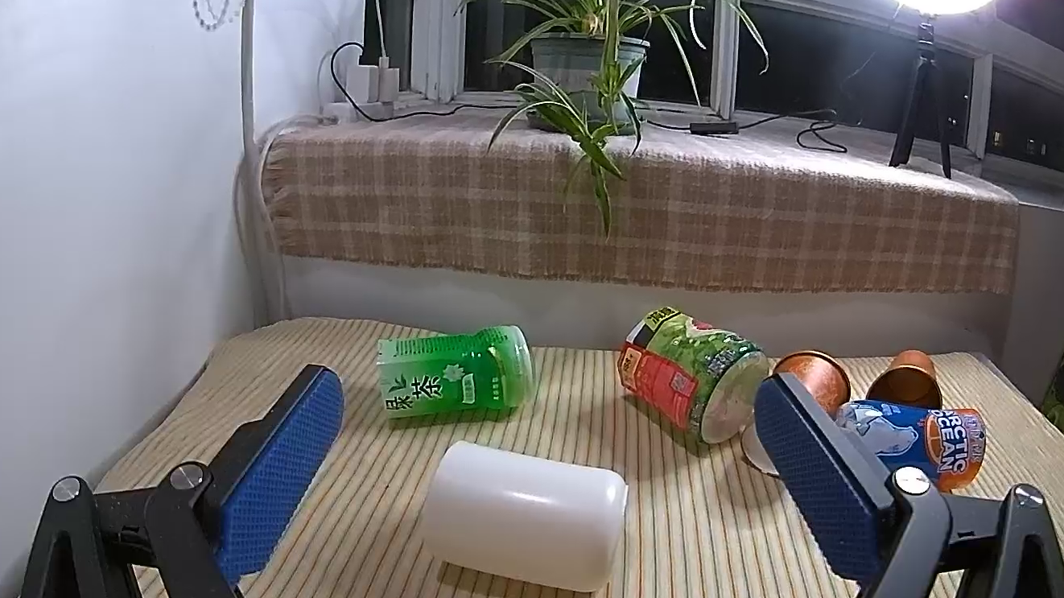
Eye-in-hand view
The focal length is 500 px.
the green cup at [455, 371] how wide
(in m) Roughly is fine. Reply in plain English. The physical width of the green cup at [455, 371] comes out to 0.06 m.
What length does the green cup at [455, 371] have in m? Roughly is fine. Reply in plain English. Along its longest axis, the green cup at [455, 371] measures 0.12 m.
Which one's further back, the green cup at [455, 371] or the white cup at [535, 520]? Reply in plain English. Between the green cup at [455, 371] and the white cup at [535, 520], the more distant from the lens is the green cup.
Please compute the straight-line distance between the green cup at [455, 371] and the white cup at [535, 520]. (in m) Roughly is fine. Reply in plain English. The 3D distance between the green cup at [455, 371] and the white cup at [535, 520] comes to 0.16 m.
